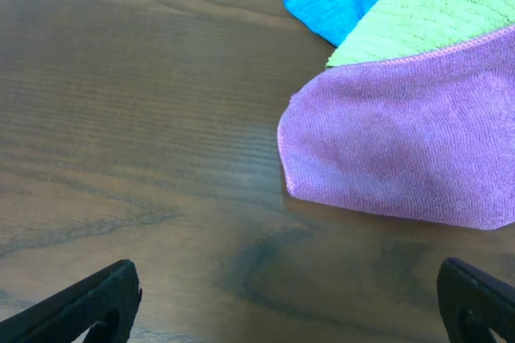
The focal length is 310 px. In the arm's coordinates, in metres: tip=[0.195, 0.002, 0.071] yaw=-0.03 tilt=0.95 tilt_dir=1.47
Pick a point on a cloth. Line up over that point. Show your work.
Cloth: at (437, 136)
Where the gripper would land: (266, 310)
Error right in the picture ≈ 0.101 m
Error up in the picture ≈ 0.099 m
Picture right, in the arm's axes = (cos(yaw), sin(yaw)) = (cos(-0.03), sin(-0.03)) = (1.000, -0.030)
Picture up, in the arm's axes = (-sin(yaw), cos(yaw)) = (0.030, 1.000)
Move = error right × picture right + error up × picture up = 0.101 × (1.000, -0.030) + 0.099 × (0.030, 1.000) = (0.104, 0.096) m
New position = tip + move = (0.195, 0.002) + (0.104, 0.096) = (0.299, 0.098) m
Length of the move = √(0.104² + 0.096²) = 0.142 m
Lined up already (within 0.02 m)? 0.142 ≥ 0.02, so no
